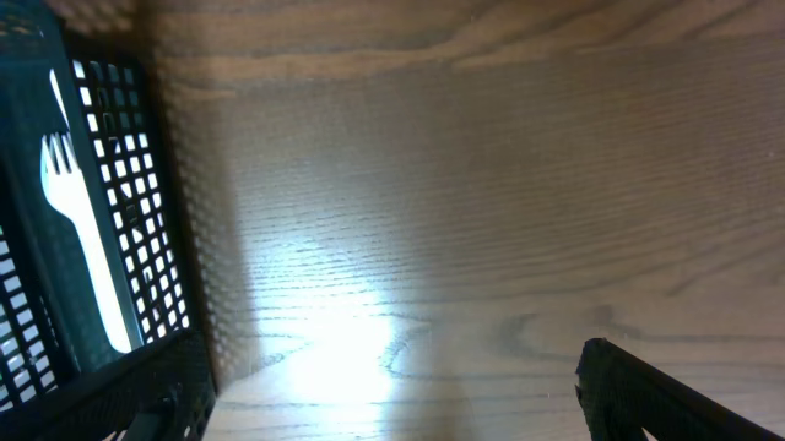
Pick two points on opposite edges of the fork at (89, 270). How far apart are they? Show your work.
Real size ~ 15.0 cm
Edges: (48, 136), (113, 347)
Size in pixels = sqrt((113 - 48)**2 + (347 - 136)**2) = 221 px
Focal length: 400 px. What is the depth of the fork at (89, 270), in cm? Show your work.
Depth = focal length * real size / size in pixels = 400 * 15.0 / 221 = 27.1 cm
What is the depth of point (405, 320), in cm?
29.8
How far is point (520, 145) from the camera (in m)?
0.263
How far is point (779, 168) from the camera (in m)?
0.269
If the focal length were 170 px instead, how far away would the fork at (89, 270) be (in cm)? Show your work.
Depth = focal length * real size / size in pixels = 170 * 15.0 / 221 = 11.5 cm
